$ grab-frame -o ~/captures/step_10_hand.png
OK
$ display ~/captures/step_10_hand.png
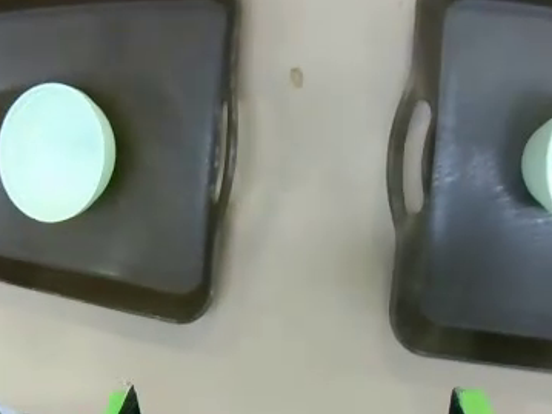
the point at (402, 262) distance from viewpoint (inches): 15.6
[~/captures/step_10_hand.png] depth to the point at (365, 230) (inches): 16.8
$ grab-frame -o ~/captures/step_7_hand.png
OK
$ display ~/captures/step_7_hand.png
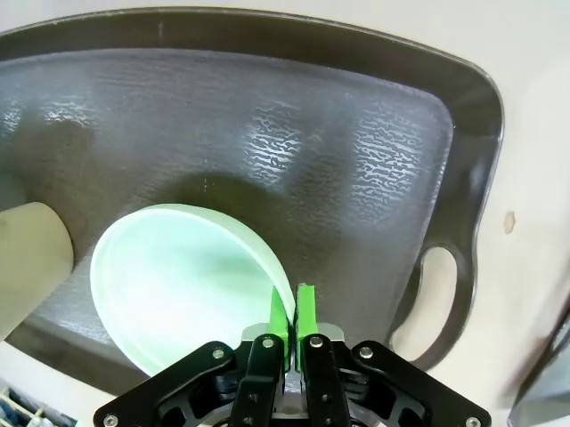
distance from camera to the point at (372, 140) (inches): 6.6
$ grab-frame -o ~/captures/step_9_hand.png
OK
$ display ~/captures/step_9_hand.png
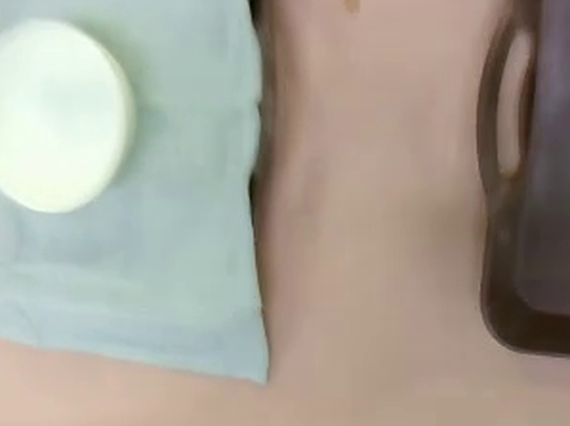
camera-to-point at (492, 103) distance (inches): 13.9
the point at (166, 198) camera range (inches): 17.7
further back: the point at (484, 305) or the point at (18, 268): point at (18, 268)
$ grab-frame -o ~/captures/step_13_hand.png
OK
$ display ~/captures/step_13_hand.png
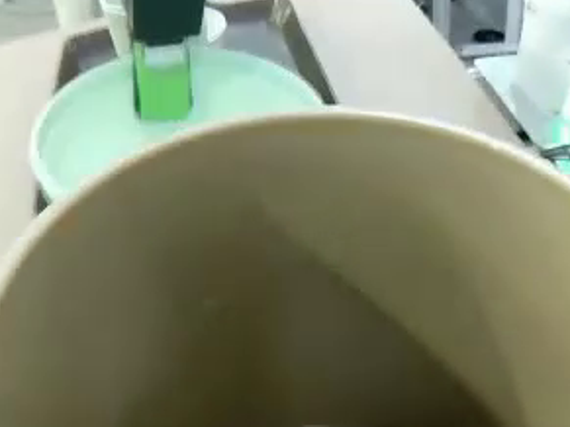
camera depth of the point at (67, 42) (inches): 33.7
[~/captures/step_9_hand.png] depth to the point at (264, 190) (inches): 17.3
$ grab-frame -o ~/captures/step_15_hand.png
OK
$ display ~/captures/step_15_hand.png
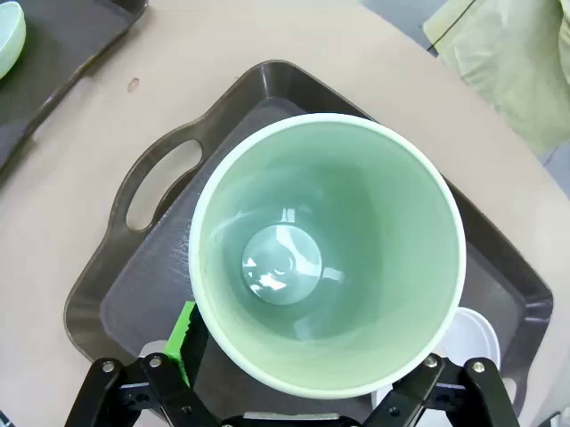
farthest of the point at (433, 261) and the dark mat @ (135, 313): dark mat @ (135, 313)
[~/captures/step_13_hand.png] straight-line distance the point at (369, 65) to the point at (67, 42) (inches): 14.9
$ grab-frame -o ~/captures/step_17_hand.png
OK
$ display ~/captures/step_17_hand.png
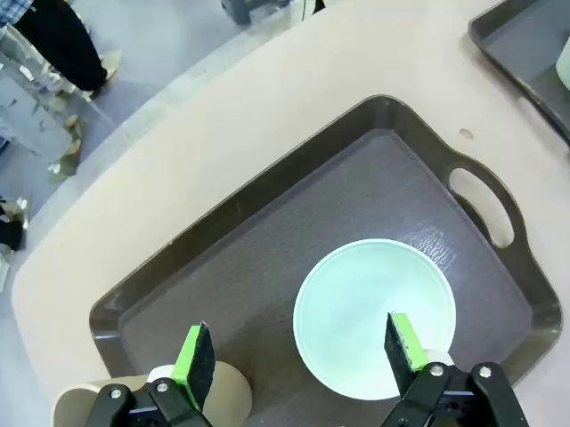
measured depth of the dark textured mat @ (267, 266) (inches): 11.2
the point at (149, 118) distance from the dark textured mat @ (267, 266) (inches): 59.4
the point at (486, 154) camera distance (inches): 10.8
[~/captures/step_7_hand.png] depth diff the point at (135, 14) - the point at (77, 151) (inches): -2.0
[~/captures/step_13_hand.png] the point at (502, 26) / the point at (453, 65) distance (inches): 88.9
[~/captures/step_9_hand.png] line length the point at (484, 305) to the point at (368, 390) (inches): 4.3
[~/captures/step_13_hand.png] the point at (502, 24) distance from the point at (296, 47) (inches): 90.8
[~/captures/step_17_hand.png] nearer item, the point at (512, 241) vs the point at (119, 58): point at (512, 241)
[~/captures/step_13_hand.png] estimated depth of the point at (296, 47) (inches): 31.4
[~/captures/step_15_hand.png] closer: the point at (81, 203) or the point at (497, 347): point at (497, 347)
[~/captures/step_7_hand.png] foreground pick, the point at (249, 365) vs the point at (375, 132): point at (249, 365)
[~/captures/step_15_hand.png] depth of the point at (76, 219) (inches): 9.4
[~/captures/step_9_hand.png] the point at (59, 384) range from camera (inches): 20.8
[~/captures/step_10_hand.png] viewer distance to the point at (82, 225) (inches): 19.5
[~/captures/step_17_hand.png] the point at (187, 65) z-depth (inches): 61.1
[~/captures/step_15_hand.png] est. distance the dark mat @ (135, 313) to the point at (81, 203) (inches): 4.1
